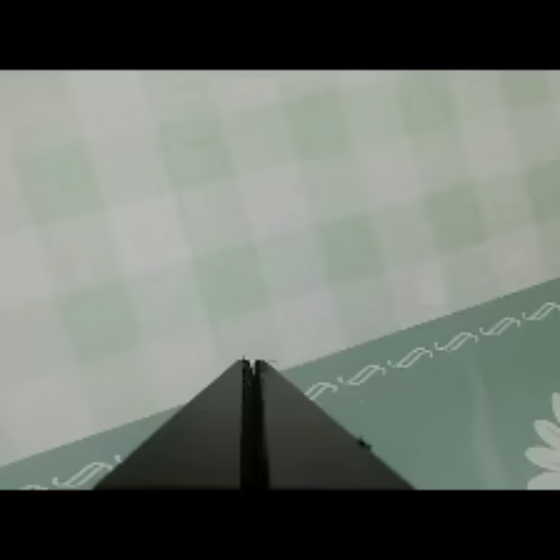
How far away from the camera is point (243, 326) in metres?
0.358

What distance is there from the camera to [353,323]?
0.377 m

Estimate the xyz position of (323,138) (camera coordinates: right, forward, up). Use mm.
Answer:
(39, 375, 94)

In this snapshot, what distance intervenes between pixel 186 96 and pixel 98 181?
7.2 centimetres

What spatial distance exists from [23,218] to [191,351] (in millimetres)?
118

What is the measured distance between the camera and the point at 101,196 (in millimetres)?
338

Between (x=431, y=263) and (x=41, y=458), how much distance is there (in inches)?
10.37

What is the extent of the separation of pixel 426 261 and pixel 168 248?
16.7cm

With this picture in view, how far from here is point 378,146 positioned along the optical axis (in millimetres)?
385

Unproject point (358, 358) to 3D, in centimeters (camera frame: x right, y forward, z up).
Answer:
(6.1, 37.7, -4.3)

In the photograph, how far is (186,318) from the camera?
1.146ft

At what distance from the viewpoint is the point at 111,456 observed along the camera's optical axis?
336 millimetres

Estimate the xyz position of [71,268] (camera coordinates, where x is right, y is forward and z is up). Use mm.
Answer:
(-105, 333, 12)

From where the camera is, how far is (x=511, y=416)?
404 mm

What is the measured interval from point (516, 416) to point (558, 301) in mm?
86

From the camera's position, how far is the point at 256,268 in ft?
1.185

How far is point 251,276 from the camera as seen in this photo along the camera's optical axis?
0.360 metres

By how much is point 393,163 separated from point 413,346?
0.119 m
